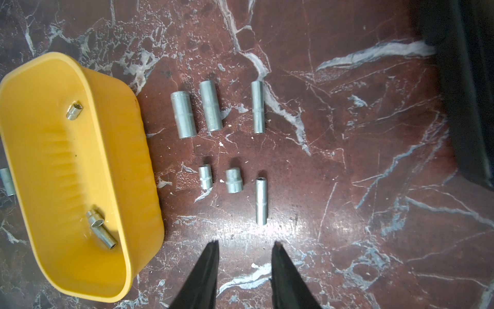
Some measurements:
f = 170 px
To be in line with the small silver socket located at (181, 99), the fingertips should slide 6.8 centimetres left.
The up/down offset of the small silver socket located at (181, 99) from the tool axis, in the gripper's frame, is 5.2 centimetres up.
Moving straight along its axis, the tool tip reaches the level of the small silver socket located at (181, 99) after 12.6 centimetres.
